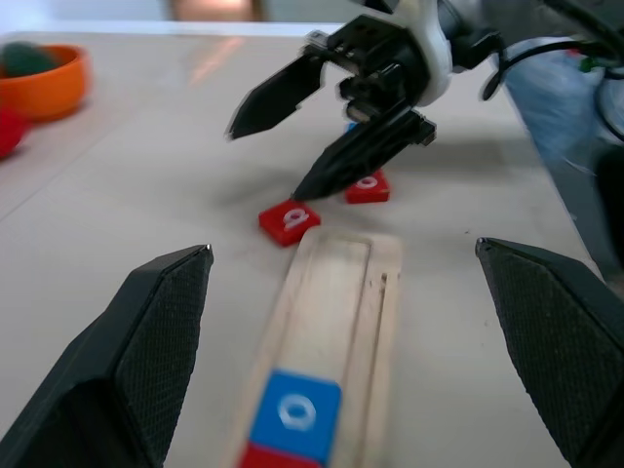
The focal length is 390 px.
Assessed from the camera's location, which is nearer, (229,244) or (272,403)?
(272,403)

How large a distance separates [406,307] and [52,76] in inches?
14.03

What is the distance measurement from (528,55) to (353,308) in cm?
22.1

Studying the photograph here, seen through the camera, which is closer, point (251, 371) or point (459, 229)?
point (251, 371)

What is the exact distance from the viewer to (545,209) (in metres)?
0.254

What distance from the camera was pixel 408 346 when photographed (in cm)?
18.2

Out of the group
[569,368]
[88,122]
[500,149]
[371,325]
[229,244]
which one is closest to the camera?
[569,368]

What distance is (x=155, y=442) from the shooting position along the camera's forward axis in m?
0.066

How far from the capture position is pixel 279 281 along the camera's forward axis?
0.215m

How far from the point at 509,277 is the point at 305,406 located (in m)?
0.102

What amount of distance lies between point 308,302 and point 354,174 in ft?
0.235

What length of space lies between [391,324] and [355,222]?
0.080 metres

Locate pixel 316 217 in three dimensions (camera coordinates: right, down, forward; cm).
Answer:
(0.2, -1.0, 24.6)

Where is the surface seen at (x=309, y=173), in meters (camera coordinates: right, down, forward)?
(-0.002, -0.031, 0.199)

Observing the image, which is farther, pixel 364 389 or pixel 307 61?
pixel 307 61

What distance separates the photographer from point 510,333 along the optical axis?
3.41 inches

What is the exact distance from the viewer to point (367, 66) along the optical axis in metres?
0.203

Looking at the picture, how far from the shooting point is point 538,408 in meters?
0.074

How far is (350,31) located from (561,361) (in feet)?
0.663

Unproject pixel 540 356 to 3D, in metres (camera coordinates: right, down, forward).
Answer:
(0.044, 0.024, 0.073)

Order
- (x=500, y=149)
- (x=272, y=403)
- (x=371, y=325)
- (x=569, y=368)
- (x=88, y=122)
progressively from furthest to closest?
(x=88, y=122) > (x=500, y=149) > (x=371, y=325) > (x=272, y=403) > (x=569, y=368)

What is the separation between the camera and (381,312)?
194 millimetres

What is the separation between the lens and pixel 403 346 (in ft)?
0.599
